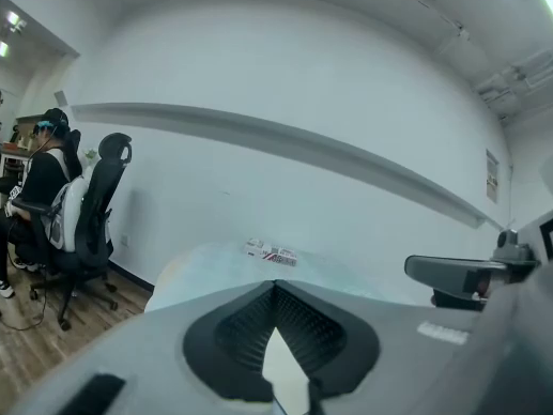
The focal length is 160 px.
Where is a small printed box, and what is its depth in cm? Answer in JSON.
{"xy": [258, 249], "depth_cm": 74.4}
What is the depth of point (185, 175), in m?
1.088
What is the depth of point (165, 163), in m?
1.094
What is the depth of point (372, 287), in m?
0.641
